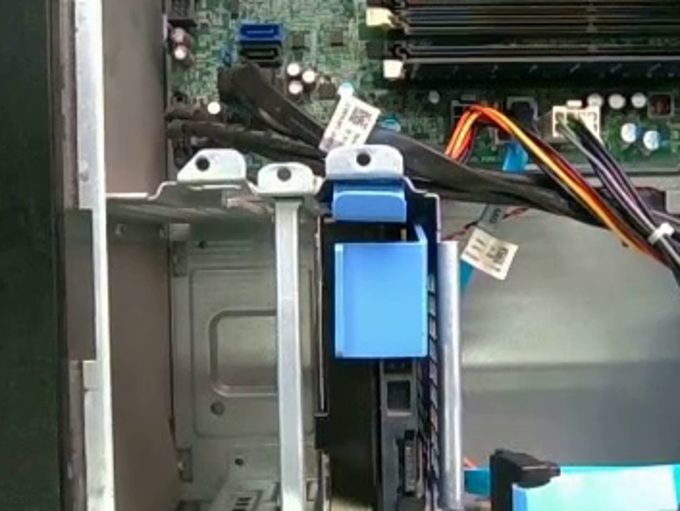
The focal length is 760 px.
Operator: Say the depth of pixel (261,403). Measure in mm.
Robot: 328 mm.
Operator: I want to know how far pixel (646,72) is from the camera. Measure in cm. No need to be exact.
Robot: 30 cm.
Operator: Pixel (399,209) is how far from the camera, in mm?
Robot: 168 mm.
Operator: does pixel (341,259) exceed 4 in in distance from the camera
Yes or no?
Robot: Yes.
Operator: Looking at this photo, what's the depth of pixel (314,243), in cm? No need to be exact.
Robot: 18 cm.
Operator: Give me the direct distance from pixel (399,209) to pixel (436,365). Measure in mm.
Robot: 40 mm.
